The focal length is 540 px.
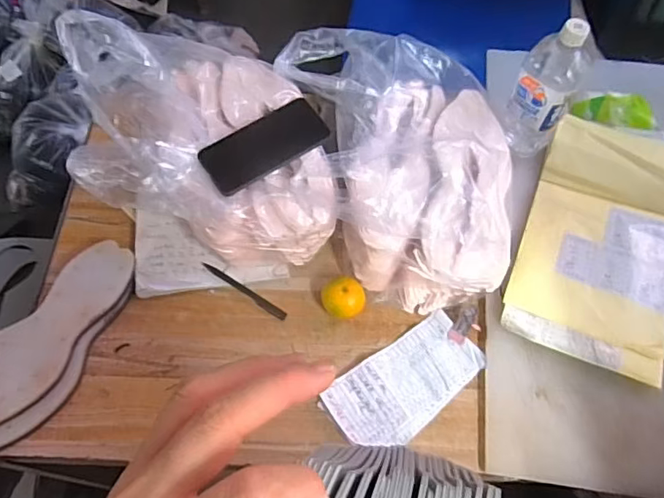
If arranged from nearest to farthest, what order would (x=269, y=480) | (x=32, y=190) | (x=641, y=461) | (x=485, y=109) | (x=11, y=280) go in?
1. (x=269, y=480)
2. (x=641, y=461)
3. (x=485, y=109)
4. (x=11, y=280)
5. (x=32, y=190)

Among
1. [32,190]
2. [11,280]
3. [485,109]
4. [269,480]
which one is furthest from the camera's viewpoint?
[32,190]

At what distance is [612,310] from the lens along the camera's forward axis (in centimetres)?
69.1

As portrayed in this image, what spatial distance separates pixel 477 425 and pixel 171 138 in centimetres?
51.9

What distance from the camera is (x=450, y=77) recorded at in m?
0.753

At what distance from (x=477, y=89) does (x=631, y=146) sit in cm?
23.9

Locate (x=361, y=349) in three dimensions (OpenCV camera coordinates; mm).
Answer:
(39, 132, 706)

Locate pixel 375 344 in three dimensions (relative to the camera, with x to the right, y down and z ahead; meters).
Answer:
(0.058, 0.126, 0.708)

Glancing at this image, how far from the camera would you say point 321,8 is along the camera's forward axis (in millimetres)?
2025

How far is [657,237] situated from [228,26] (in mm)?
1428

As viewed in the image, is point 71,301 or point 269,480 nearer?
point 269,480

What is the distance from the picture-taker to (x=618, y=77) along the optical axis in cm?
91.0

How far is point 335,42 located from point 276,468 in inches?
26.52

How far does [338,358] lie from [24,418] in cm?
38.5

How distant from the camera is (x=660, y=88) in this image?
2.889 ft

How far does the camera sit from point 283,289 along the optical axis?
29.01 inches

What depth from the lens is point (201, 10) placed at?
192.3 cm

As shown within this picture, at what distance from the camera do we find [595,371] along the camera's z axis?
2.180 ft

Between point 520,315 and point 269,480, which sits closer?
point 269,480

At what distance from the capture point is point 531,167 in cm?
80.6

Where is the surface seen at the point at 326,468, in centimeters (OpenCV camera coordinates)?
(-0.2, 8.5, 20.9)

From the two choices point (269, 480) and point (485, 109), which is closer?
point (269, 480)

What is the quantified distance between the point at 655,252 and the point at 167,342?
668mm
